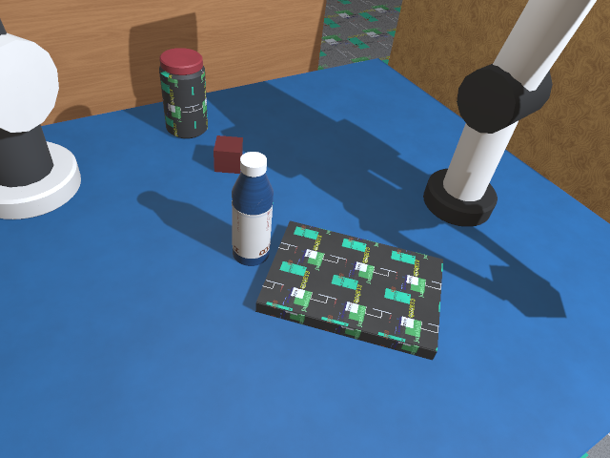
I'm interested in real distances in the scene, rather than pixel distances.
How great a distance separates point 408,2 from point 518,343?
78.4cm

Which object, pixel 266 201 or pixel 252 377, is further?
pixel 266 201

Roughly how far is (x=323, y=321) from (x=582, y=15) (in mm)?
442

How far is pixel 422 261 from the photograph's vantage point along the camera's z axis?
647 millimetres

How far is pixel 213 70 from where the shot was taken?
3.923 ft

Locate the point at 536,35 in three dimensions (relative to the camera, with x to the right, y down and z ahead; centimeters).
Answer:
(26.0, -21.8, 54.3)

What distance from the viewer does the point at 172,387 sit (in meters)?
0.509

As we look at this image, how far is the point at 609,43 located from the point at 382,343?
1.920 ft

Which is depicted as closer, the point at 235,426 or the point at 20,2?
the point at 235,426

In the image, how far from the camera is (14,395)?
1.597 ft

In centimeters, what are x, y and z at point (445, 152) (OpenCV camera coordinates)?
(25.5, -13.9, 87.3)

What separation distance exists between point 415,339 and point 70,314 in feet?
1.318

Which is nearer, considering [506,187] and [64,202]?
[64,202]

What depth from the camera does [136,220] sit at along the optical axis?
67.5 cm

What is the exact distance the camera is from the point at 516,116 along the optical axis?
23.52 inches

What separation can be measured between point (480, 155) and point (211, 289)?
0.407m

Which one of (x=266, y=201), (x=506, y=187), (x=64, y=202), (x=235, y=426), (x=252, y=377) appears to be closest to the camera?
(x=235, y=426)

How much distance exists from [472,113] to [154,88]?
2.605 ft

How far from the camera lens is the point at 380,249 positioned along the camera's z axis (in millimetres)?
656

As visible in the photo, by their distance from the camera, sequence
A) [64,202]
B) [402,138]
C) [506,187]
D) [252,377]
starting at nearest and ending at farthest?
1. [252,377]
2. [64,202]
3. [506,187]
4. [402,138]

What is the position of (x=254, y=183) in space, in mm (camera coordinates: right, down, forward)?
(-57, -52, 551)

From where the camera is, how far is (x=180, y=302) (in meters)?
0.585

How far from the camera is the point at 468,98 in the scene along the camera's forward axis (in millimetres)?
625
